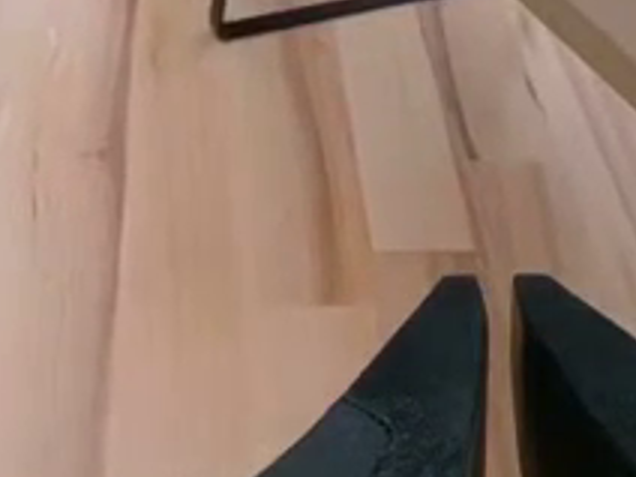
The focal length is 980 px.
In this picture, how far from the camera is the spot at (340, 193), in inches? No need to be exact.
That's 15 in.

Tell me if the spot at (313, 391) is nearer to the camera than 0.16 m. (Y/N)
N.

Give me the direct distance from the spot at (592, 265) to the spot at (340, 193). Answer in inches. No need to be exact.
Around 4 in, point to point.

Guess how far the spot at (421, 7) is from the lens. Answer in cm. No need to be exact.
49 cm.

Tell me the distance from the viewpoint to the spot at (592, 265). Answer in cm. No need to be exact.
Estimated at 38 cm.

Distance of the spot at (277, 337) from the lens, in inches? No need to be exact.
I'd say 14 in.

